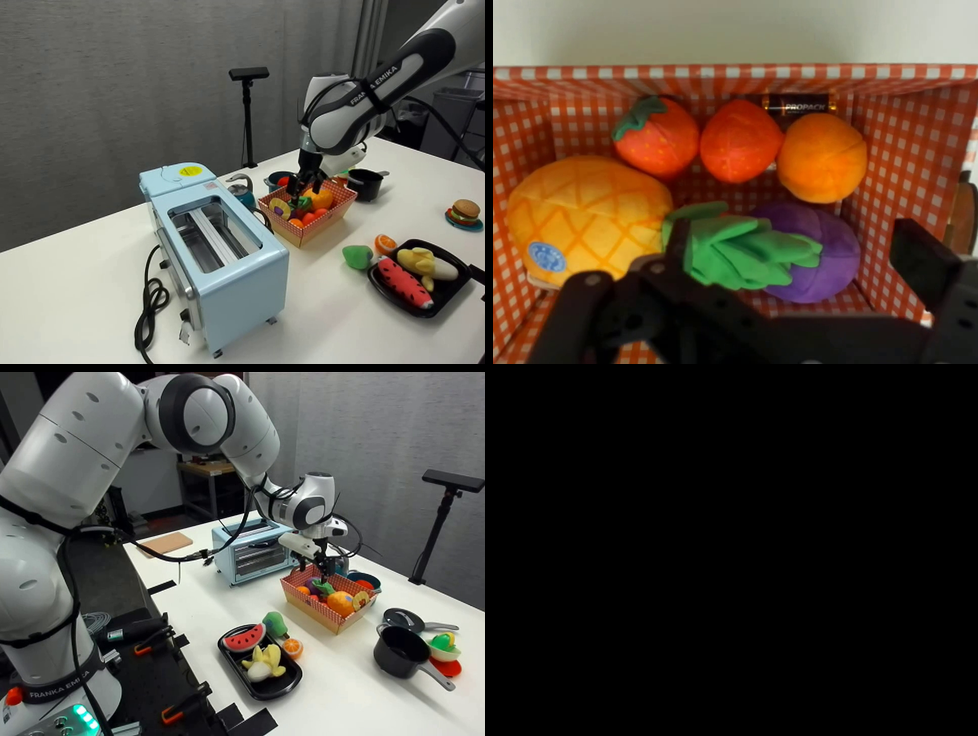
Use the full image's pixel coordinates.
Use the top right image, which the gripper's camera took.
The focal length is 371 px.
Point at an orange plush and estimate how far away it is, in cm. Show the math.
Location: (821, 157)
Edges: (782, 145), (865, 174)
Size in the image = sqrt((865 - 782)^2 + (174 - 145)^2) = 88 px
True size ≈ 5.4 cm
Depth = focal length * true size / size in the image = 371 * 5.4 / 88 = 22.8 cm
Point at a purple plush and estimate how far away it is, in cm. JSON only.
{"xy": [838, 252], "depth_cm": 23.1}
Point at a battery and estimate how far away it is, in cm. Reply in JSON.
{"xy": [805, 103], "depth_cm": 24.0}
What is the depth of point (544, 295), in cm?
26.8
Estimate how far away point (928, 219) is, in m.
0.196
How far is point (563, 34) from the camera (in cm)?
24.1
